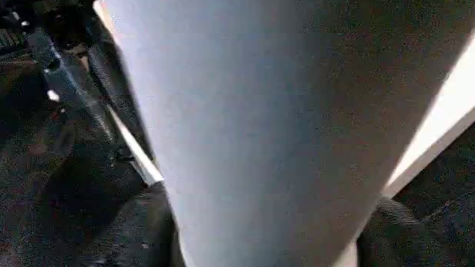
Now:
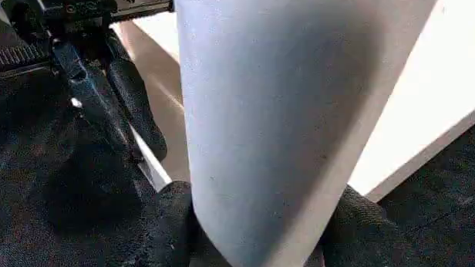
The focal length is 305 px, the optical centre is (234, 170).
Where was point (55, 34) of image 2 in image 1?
[22, 16]
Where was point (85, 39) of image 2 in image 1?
[59, 22]
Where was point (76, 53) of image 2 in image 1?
[50, 38]
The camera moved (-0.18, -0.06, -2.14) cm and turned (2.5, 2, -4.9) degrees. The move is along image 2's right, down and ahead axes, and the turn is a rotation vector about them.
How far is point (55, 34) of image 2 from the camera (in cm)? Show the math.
Same point in image 1: (22, 16)
Lens distortion: small
Corrected for the turn = (22, 16) rotated by (-2.5, -2, 4.9) degrees = (24, 11)
Disparity in x = 24 - 55 = -31 px
Pixels from centre = 24 - 234 = -210 px
Depth = (focal length * move right - pixels from centre * move ahead) / disparity = (305 * (-0.18) - (-210) * (-2.14)) / (-31) = (-54.9 - 449.4) / (-31) = -504.3 / (-31) = 16.3 cm
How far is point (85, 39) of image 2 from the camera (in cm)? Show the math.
Same point in image 1: (59, 22)
Lens distortion: small
Corrected for the turn = (59, 22) rotated by (-2.5, -2, 4.9) degrees = (61, 21)
Disparity in x = 61 - 85 = -24 px
Pixels from centre = 61 - 234 = -173 px
Depth = (focal length * move right - pixels from centre * move ahead) / disparity = (305 * (-0.18) - (-173) * (-2.14)) / (-24) = (-54.9 - 370.22) / (-24) = -425.12 / (-24) = 17.7 cm
